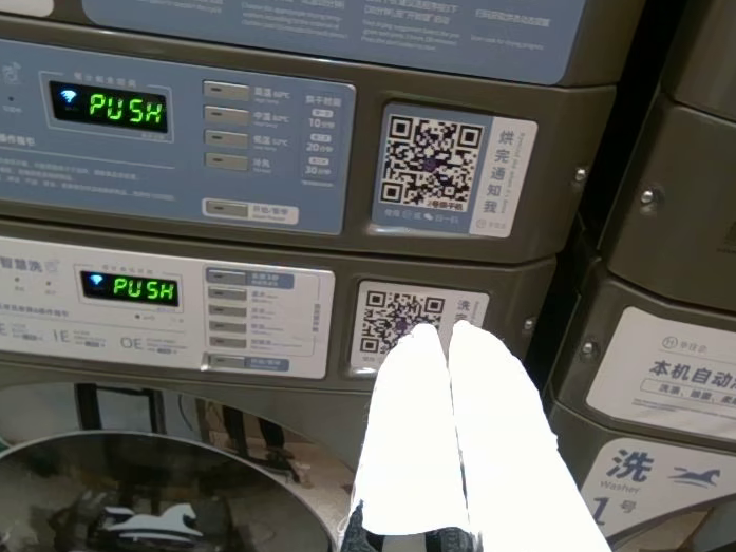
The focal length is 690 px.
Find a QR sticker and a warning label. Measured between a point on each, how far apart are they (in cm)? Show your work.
QR sticker: at (431, 158), depth ≈ 45.4 cm
Warning label: at (703, 380), depth ≈ 55.4 cm
Difference across the image ≈ 27.0 cm
Depth difference = 55.4 - 45.4 = 10.0 cm
Total distance = sqrt(difference across the image^2 + depth difference^2) = sqrt(27.0^2 + 10.0^2) = 28.8 cm
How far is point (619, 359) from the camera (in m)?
0.555
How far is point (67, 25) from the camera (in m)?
0.390
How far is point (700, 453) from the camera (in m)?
0.606
